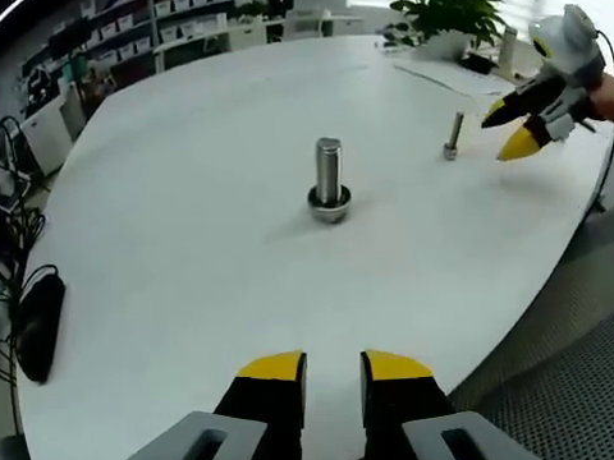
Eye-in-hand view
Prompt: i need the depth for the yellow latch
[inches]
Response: Can't see any yellow latch.

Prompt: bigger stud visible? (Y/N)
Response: Y.

